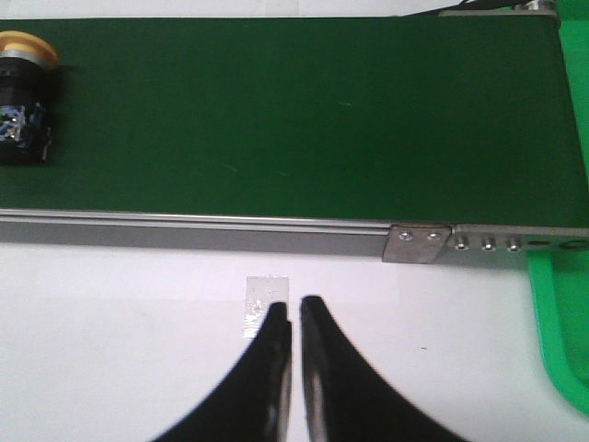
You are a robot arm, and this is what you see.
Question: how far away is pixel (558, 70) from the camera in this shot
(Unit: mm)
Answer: I'd estimate 290 millimeters.

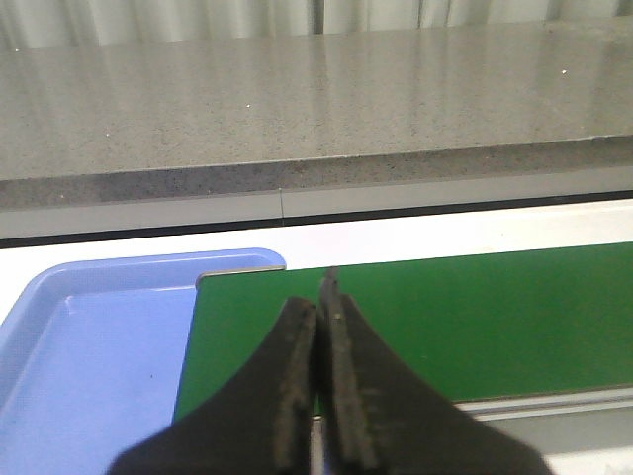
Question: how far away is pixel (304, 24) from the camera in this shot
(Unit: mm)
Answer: I'd estimate 1136 millimeters.

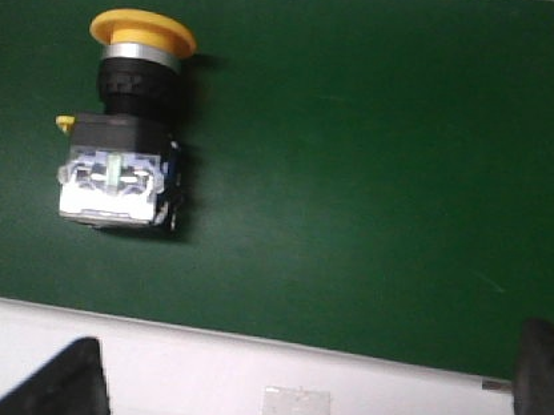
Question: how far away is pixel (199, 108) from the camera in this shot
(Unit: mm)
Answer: I'd estimate 264 millimeters.

